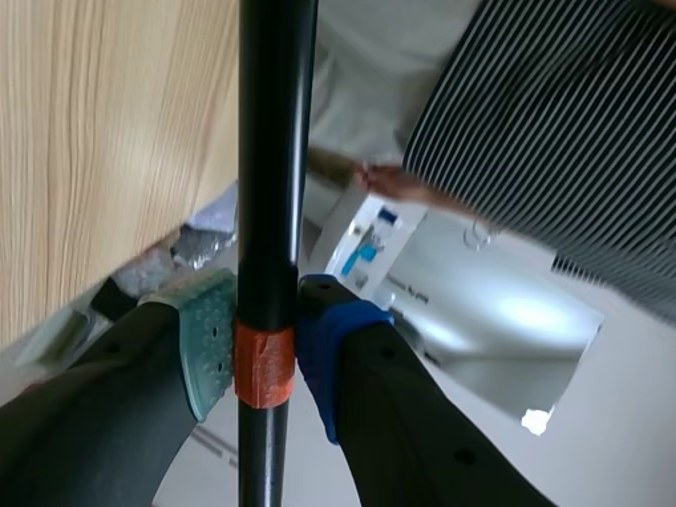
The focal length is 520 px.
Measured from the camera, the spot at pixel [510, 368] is 224.7 centimetres away.
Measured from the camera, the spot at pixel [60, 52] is 22.1 centimetres away.
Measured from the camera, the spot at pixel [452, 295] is 231.1 centimetres away.
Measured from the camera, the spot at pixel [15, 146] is 22.5 centimetres away.
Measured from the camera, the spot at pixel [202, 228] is 191.1 centimetres away.
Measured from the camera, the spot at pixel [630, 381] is 222.7 centimetres away.
